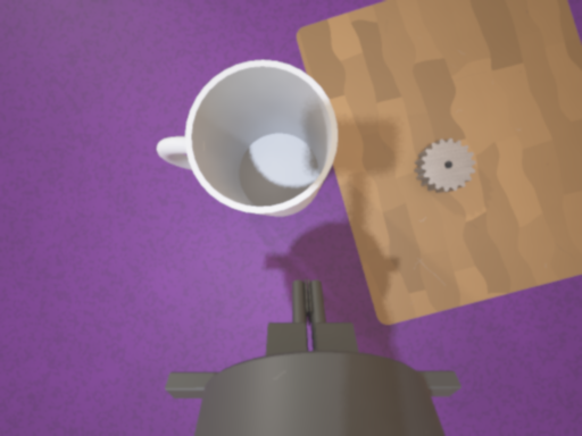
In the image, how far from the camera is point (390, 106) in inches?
9.20

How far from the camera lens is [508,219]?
0.748 ft

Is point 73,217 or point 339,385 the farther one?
point 73,217

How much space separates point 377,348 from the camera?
233mm

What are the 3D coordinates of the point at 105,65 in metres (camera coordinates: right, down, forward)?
(-0.184, -0.151, 0.247)

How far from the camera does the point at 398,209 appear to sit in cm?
23.2

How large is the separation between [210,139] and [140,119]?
136mm

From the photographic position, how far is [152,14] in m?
0.246

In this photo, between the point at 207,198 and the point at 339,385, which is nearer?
the point at 339,385

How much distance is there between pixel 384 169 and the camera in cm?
23.3

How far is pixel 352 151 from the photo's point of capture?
0.771 ft

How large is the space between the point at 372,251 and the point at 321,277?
54 mm

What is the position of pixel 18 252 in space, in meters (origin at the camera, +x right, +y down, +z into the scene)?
(-0.271, 0.035, 0.249)

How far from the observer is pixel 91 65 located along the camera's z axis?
0.248m

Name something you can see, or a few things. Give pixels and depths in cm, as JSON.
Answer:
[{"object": "gear", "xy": [452, 162], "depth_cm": 21.6}, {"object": "mug", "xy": [258, 139], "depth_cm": 23.5}]

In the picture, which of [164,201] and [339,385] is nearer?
[339,385]

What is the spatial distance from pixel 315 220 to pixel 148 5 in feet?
0.880

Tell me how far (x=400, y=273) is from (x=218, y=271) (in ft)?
0.561
